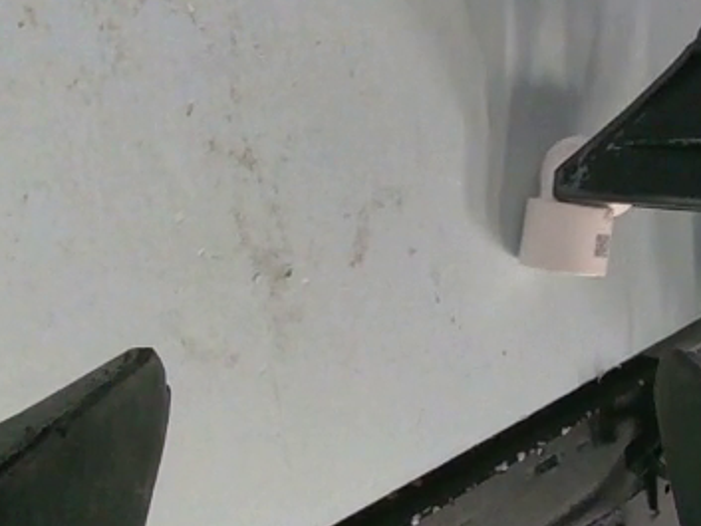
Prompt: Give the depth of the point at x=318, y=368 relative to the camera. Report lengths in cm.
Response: 31.0 centimetres

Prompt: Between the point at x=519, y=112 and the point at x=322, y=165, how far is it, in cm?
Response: 10.7 centimetres

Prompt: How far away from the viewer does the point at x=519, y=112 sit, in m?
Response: 0.362 metres

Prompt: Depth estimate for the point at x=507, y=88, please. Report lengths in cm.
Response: 35.5 centimetres

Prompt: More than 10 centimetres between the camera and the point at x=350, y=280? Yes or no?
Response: Yes

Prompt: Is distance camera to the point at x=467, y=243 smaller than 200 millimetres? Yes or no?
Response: No

